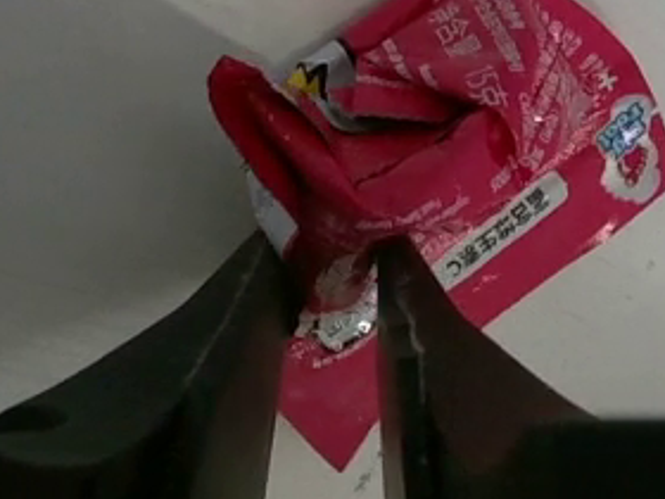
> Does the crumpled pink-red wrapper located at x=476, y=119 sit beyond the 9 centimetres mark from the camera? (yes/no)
yes
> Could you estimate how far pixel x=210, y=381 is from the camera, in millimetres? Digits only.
96
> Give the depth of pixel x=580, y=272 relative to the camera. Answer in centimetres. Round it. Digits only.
20
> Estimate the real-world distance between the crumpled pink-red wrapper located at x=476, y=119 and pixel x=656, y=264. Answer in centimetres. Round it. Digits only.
10
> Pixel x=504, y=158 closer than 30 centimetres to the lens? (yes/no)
yes
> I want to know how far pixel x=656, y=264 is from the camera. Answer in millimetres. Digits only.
207
